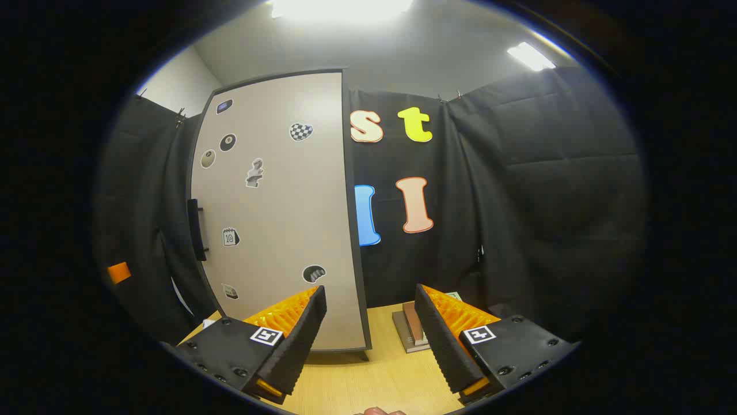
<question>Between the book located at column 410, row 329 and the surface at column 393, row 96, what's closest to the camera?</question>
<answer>The book located at column 410, row 329</answer>
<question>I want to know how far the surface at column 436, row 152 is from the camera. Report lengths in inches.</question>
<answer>41.0 in</answer>
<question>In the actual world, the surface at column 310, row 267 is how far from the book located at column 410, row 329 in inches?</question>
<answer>22.0 in</answer>
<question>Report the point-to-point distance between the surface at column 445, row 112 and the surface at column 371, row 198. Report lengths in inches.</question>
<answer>31.5 in</answer>
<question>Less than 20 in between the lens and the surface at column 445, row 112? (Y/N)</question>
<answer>N</answer>
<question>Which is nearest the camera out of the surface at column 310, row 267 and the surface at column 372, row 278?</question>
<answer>The surface at column 310, row 267</answer>
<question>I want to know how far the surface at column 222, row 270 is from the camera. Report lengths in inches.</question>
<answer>11.3 in</answer>
